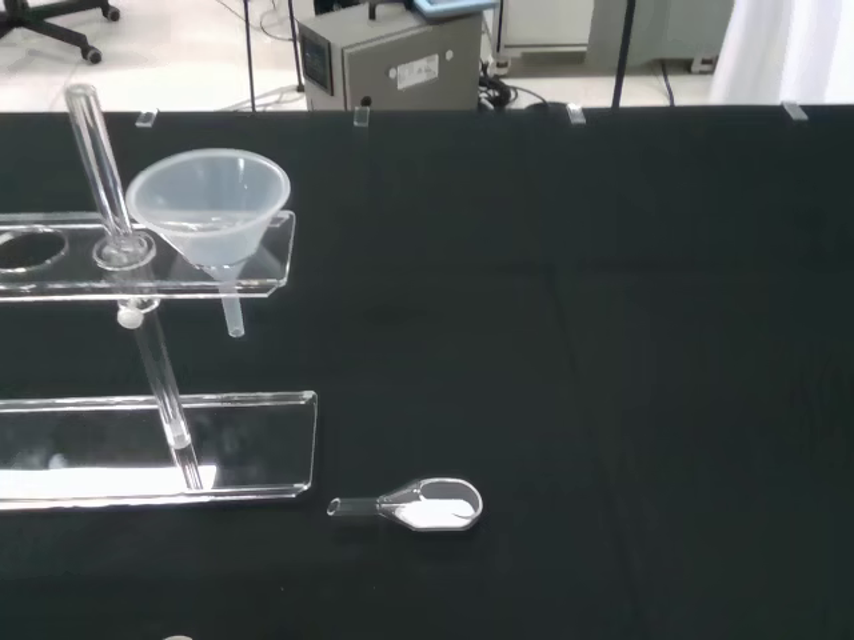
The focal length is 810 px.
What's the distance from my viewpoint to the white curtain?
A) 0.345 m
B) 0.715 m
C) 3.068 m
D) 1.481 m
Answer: D)
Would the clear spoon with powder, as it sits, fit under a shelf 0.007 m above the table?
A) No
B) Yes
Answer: A)
